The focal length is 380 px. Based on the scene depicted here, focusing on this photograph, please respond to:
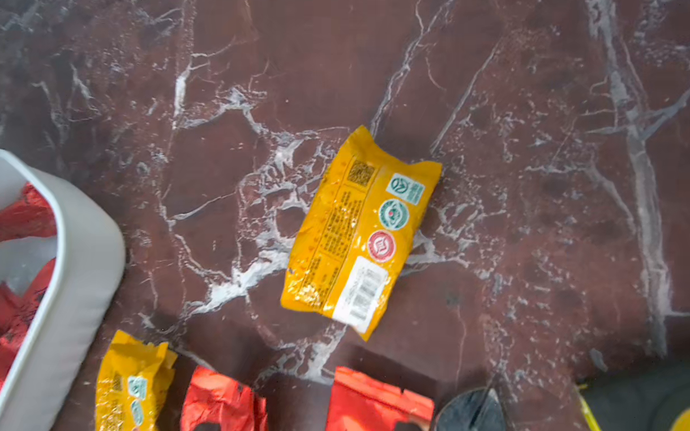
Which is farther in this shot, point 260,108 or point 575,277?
point 260,108

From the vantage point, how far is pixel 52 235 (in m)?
0.33

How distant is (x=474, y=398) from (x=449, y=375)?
0.060ft

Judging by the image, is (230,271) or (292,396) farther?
(230,271)

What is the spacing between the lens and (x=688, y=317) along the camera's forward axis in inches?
7.34

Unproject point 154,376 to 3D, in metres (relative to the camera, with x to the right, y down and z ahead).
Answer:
(-0.123, 0.096, 0.229)

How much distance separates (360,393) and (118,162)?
277 millimetres

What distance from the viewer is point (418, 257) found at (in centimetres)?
22.8

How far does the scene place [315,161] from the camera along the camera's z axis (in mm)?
260

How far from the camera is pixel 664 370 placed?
0.16 m

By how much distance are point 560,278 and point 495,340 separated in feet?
0.14

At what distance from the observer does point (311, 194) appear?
25.7 centimetres

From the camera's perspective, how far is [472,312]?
214 millimetres

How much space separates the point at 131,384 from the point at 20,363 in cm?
8.1

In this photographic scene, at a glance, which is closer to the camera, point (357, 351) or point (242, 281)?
point (357, 351)

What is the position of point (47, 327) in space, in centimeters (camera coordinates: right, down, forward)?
(-20.7, 7.3, 24.2)

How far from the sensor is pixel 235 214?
27.4 cm

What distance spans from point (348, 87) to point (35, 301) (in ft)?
0.94

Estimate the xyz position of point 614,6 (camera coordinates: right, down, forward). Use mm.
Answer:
(138, -101, 218)

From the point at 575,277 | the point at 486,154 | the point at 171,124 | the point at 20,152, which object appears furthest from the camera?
the point at 20,152

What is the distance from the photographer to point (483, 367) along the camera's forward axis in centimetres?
20.8

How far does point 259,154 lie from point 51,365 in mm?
216

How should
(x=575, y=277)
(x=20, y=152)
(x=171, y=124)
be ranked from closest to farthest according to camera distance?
(x=575, y=277), (x=171, y=124), (x=20, y=152)
